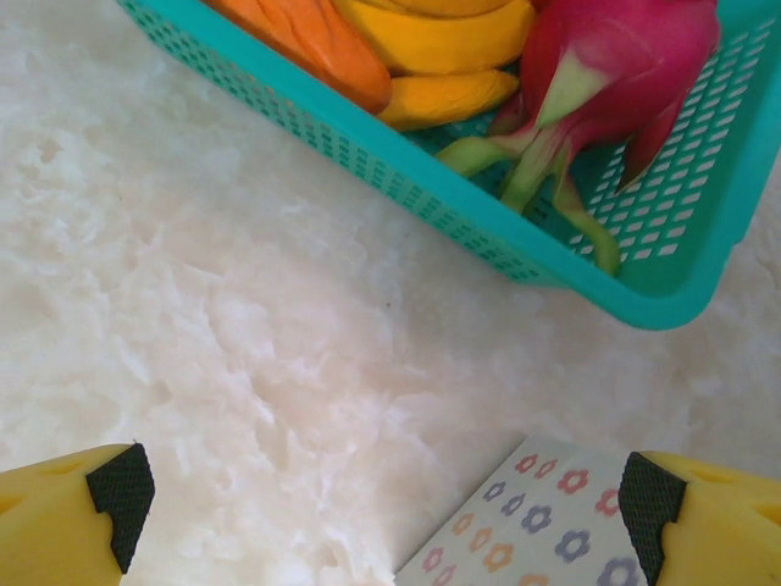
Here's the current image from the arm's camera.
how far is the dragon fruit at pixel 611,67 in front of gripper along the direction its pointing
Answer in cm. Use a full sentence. Moving straight along its axis, the tool tip reaches the level of the dragon fruit at pixel 611,67 after 18.6 cm.
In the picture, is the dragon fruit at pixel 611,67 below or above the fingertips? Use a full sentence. In the picture, the dragon fruit at pixel 611,67 is above the fingertips.
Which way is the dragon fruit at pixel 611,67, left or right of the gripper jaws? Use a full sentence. Measured against the claw, the dragon fruit at pixel 611,67 lies right.
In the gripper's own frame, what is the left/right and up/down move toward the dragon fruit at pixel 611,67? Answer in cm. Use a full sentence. In the gripper's own frame, pointing the fingers straight at the dragon fruit at pixel 611,67 calls for a shift of 10.9 cm to the right and 7.1 cm up.
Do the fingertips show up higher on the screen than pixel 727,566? Yes.
